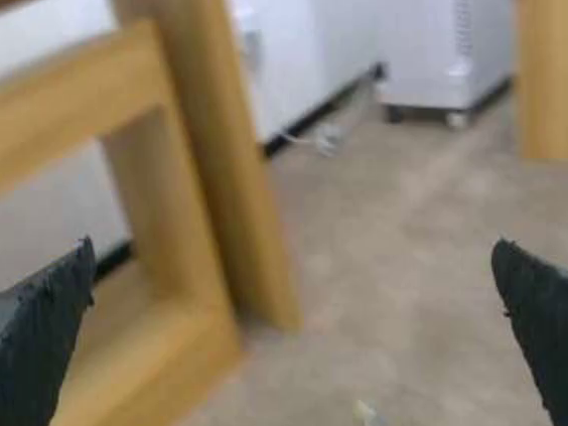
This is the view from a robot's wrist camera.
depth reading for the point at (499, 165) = 1.28 m
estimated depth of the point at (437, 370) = 0.80 m
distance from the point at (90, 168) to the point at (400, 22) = 0.98 m
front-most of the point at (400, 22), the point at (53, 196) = The point at (53, 196)
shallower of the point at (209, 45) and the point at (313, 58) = The point at (209, 45)
